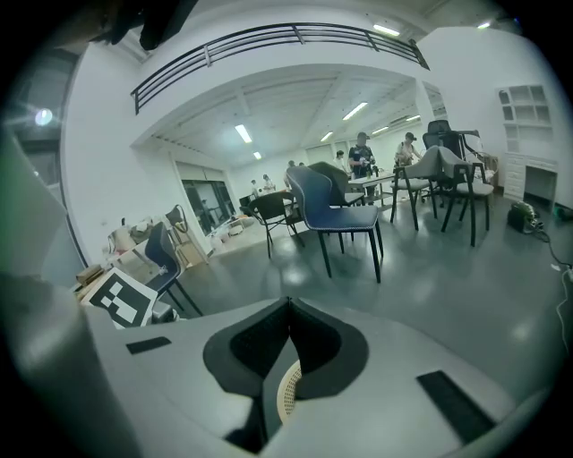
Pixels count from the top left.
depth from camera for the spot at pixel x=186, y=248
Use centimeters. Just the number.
225.2
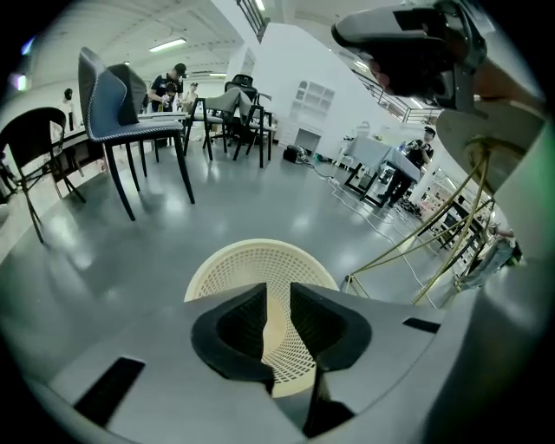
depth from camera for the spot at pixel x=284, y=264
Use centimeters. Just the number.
32.9
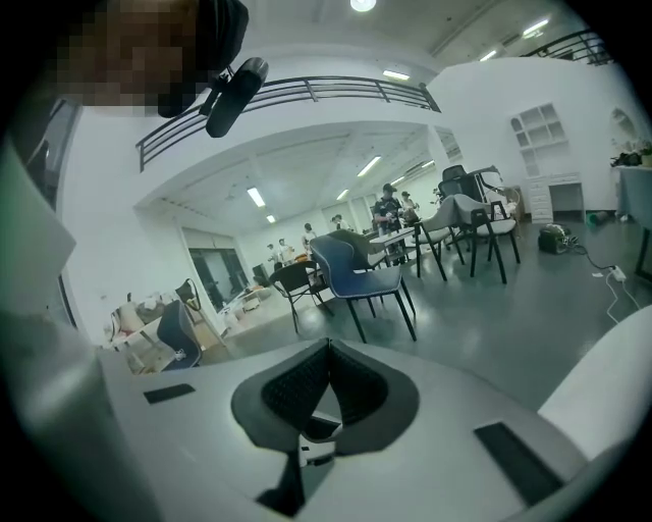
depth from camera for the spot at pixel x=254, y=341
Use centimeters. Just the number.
181.7
